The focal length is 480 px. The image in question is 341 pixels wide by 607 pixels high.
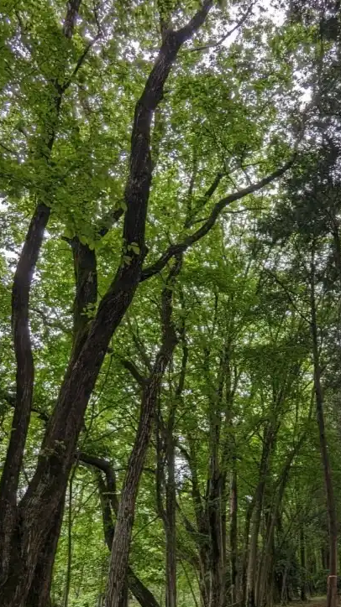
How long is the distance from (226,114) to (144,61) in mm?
1838

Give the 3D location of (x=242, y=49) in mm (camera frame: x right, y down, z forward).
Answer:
(1538, -5209, 10425)

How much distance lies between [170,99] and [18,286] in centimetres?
551

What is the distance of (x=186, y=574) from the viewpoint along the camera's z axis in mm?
19510

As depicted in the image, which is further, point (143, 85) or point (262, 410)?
point (262, 410)

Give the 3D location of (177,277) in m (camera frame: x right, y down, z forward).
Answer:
(0.20, -0.54, 11.36)

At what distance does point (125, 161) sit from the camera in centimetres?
959

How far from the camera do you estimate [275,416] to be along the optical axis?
632 inches

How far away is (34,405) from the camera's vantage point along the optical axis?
10361mm

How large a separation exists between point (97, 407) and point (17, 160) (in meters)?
6.87

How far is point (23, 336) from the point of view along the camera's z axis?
6884mm

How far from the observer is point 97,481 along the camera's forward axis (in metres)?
11.7

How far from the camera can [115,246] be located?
8325mm

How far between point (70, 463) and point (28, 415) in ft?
2.90

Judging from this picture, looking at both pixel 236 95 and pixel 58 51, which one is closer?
pixel 58 51

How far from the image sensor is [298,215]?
31.8 feet

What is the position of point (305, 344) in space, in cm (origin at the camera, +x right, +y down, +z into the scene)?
(420, 131, 1443)

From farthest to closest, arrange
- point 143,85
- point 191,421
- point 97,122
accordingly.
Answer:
point 191,421, point 143,85, point 97,122

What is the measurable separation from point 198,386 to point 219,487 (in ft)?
13.7

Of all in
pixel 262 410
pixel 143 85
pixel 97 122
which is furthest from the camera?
pixel 262 410

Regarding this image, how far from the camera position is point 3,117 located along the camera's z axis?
7956mm

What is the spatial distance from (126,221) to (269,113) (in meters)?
5.34

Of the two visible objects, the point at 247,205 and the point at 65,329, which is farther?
the point at 247,205
